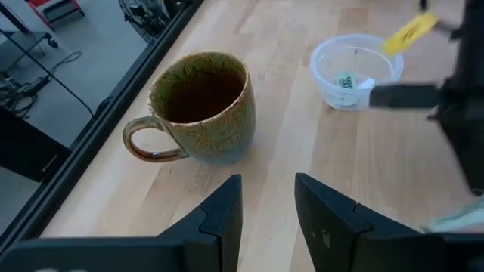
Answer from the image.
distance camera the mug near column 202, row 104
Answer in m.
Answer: Roughly 0.296 m from the viewpoint.
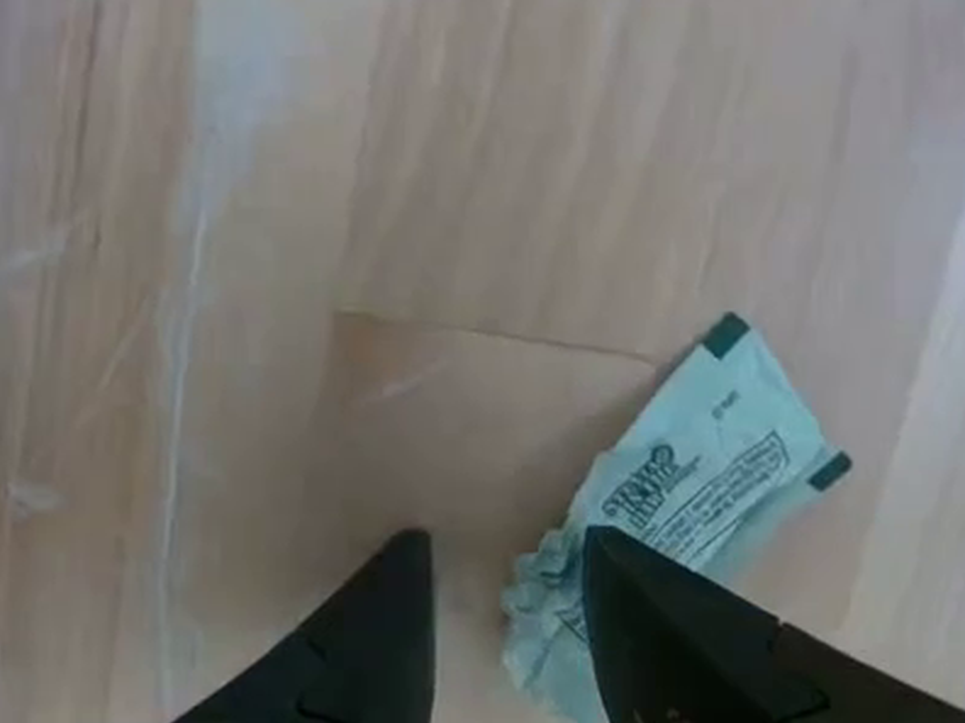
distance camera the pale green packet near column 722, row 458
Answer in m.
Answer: Roughly 0.104 m from the viewpoint.
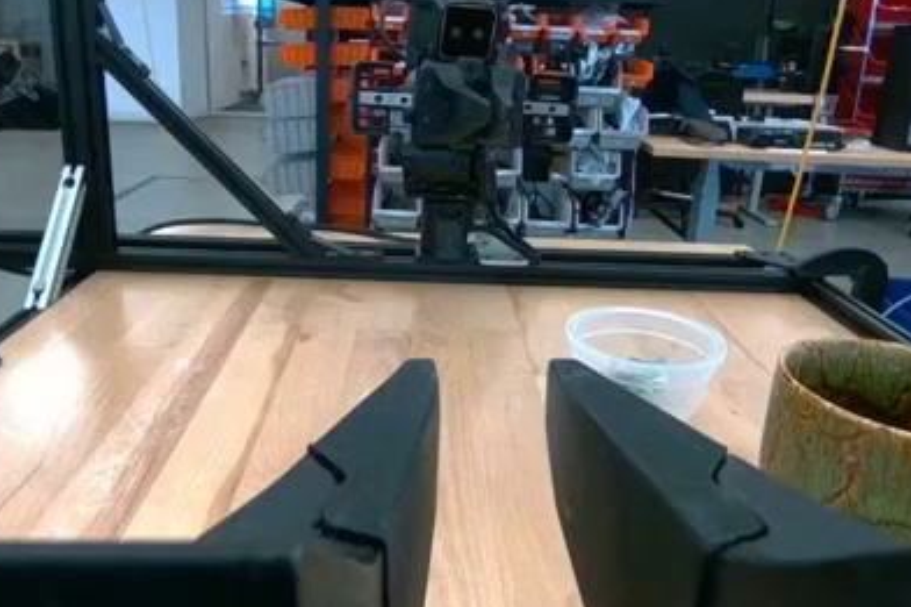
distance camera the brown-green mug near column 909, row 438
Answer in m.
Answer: Roughly 0.271 m from the viewpoint.
